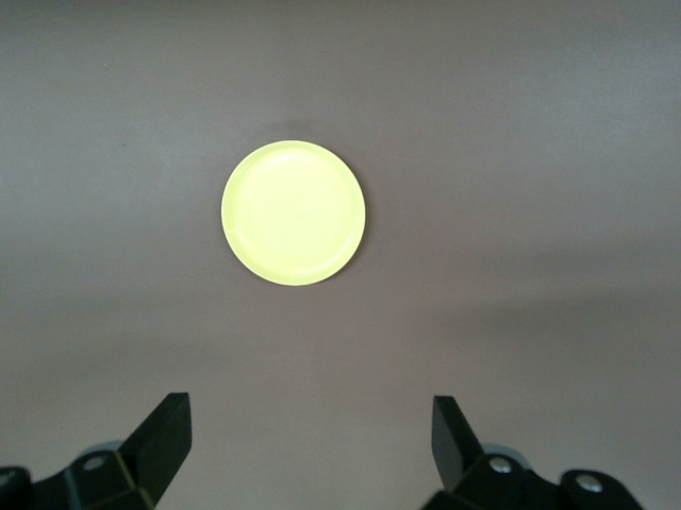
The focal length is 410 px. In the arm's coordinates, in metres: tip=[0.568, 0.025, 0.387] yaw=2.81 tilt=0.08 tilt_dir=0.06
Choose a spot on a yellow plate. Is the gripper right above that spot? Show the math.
Yellow plate: at (294, 215)
Where the gripper would land: (354, 257)
Gap right in the picture ~ -0.078 m
Gap up in the picture ~ 0.059 m
Picture right, in the arm's axes = (cos(yaw), sin(yaw)) = (cos(2.81), sin(2.81)) = (-0.946, 0.326)
Picture up, in the arm's axes = (-sin(yaw), cos(yaw)) = (-0.326, -0.946)
Move = gap right * picture right + gap up * picture up = -0.078 * (-0.946, 0.326) + 0.059 * (-0.326, -0.946) = (0.055, -0.081) m
New position = tip + move = (0.568, 0.025) + (0.055, -0.081) = (0.623, -0.056) m
Distance to move = sqrt(0.055**2 + (-0.081)**2) = 0.098 m
Lined up (within 0.02 m)? 0.098 >= 0.02, so no
